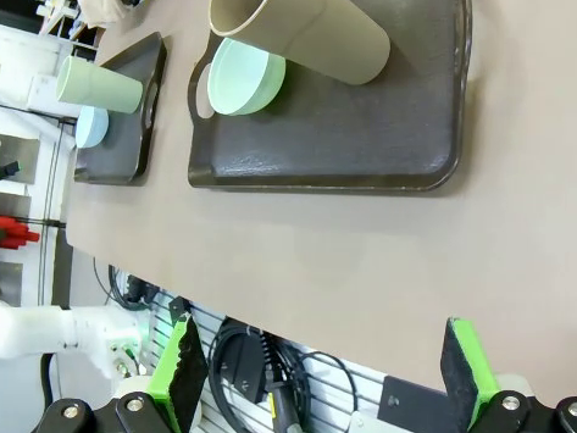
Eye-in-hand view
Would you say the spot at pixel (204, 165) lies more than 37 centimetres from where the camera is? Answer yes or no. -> Yes.
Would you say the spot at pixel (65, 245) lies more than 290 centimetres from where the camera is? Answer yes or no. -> Yes.
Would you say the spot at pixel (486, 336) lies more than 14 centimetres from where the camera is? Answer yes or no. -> Yes.
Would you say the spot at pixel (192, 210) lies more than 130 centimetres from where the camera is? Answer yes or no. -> No.
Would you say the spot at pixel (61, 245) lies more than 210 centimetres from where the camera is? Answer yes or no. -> Yes.
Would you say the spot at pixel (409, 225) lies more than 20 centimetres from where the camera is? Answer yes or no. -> Yes.
